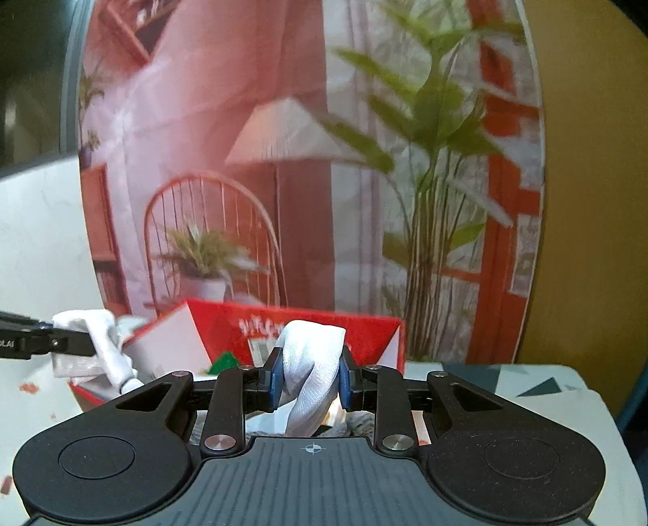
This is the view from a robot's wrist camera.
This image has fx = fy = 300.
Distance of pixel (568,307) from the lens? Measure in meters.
0.396
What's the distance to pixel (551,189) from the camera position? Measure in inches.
14.9
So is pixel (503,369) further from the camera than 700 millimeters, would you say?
no
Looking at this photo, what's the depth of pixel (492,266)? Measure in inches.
18.6
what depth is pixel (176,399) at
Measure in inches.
2.8
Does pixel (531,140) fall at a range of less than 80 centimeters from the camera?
yes
